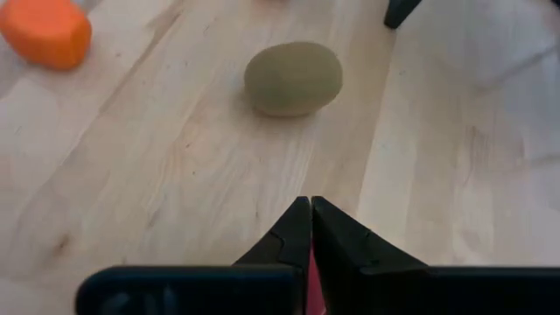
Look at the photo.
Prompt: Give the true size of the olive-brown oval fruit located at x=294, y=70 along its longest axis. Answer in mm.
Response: ~72 mm

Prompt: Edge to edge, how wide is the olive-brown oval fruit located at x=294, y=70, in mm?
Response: ~50 mm

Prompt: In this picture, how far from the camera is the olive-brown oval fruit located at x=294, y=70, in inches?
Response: ~7.4 in

